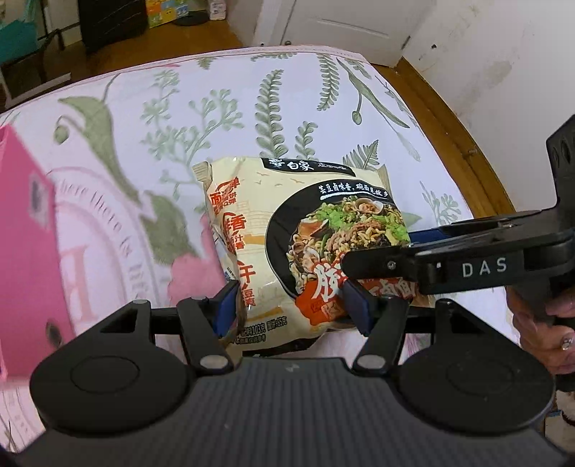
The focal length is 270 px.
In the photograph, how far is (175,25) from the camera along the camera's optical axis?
1.116m

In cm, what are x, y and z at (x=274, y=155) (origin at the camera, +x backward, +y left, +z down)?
(-29.9, 1.8, -7.7)

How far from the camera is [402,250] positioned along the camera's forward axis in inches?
5.39

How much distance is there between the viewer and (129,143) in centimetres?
25.8

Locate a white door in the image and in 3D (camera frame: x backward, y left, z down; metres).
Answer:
(341, 25), at (-1.092, -0.266, -1.014)

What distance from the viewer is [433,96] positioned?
1.343 m

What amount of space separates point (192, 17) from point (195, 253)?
1.620 meters

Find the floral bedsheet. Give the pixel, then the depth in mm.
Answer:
(251, 107), 324 mm

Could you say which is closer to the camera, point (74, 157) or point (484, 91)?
point (74, 157)

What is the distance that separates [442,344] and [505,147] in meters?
1.518

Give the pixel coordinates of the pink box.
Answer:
(25, 251)

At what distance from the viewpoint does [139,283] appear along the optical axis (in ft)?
0.674

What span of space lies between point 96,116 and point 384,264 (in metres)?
0.362

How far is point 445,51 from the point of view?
3.700 feet

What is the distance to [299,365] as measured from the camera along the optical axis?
60 millimetres

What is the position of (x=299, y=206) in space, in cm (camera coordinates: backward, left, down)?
(-17.7, -0.6, -1.1)

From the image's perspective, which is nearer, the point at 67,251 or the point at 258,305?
the point at 258,305

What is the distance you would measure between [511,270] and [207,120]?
0.323m

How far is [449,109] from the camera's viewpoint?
1.275 meters

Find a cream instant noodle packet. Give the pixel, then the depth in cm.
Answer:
(306, 236), 16.4 cm

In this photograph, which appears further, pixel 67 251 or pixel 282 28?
pixel 282 28
